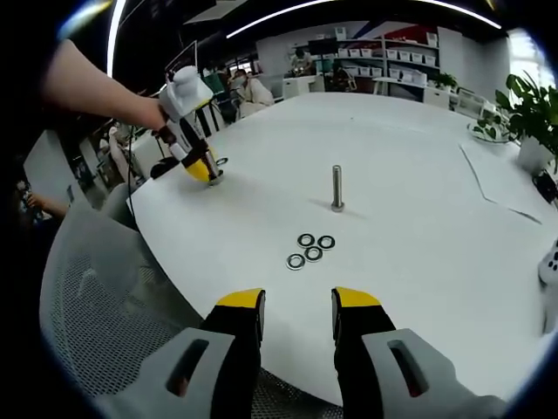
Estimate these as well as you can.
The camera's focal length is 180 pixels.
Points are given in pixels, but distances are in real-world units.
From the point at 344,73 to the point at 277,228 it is 471.8 cm.
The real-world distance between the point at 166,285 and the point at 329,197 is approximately 25.9 cm.
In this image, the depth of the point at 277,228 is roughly 22.9 cm.
